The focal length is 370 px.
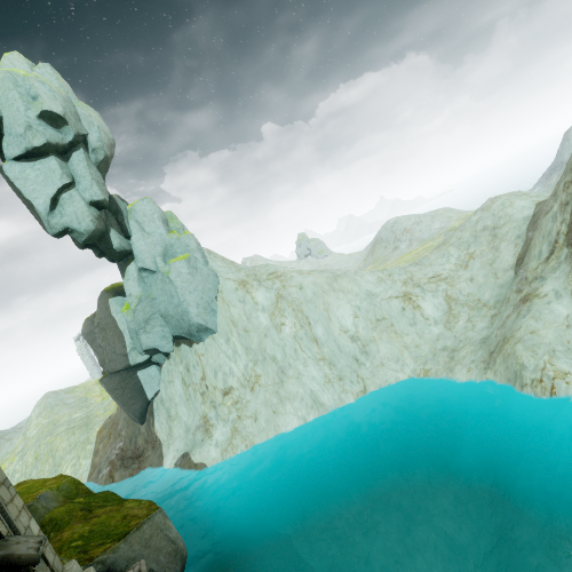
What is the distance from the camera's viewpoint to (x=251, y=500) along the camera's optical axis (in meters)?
22.1

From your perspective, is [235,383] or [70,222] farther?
[235,383]

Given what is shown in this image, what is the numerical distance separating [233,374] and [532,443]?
1829 centimetres

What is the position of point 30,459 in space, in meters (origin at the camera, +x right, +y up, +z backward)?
(-29.55, -20.09, -39.85)

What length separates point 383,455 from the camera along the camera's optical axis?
2200 cm

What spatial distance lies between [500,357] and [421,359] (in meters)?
5.53

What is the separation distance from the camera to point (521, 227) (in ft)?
78.5

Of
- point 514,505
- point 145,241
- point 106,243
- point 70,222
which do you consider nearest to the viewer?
point 514,505

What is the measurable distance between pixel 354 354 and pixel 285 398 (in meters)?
5.79

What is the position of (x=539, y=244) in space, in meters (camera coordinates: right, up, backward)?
(13.71, 2.15, -20.52)

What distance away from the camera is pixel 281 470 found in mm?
22847

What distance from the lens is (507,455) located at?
57.0ft

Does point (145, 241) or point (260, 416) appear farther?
point (145, 241)

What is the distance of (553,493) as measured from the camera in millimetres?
15059

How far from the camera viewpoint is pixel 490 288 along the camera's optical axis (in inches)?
928

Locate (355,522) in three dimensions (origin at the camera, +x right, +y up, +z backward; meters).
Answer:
(3.95, -13.60, -19.99)

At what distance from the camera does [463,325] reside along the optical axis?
76.1 feet

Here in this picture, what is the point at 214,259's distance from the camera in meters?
32.9

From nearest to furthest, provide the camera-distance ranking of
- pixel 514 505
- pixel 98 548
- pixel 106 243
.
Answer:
1. pixel 98 548
2. pixel 514 505
3. pixel 106 243

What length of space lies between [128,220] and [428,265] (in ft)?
74.7

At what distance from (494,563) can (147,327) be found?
2544 centimetres

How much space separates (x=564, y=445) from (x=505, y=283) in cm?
1045

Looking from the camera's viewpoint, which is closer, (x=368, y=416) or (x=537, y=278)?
(x=537, y=278)
